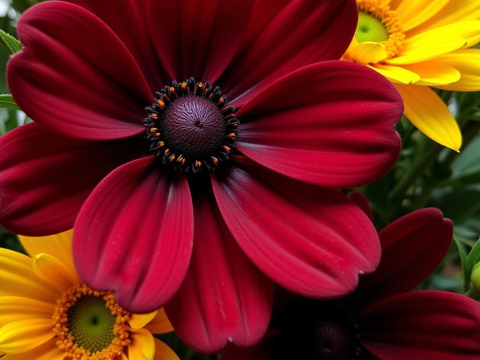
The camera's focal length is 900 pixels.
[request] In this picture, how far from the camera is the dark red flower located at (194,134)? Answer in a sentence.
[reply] Measured from the camera, the dark red flower located at (194,134) is 178 mm away.
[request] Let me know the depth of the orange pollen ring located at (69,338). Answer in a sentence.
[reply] The orange pollen ring located at (69,338) appears at a camera distance of 193 mm.
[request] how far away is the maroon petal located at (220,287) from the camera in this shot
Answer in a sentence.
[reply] The distance between the lens and the maroon petal located at (220,287) is 164 mm.
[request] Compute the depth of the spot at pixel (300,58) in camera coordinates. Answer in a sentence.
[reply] The distance from the camera to the spot at pixel (300,58) is 179 mm.
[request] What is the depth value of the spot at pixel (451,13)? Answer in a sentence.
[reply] The image puts the spot at pixel (451,13) at a depth of 202 mm.
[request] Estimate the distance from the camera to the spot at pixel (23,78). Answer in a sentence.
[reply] The camera sees the spot at pixel (23,78) at a depth of 155 mm.
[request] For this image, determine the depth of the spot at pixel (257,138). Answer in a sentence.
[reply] Seen from the camera, the spot at pixel (257,138) lies at a depth of 184 mm.
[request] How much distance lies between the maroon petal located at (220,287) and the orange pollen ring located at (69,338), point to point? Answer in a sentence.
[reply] Going straight from the maroon petal located at (220,287) to the orange pollen ring located at (69,338) covers 46 mm.
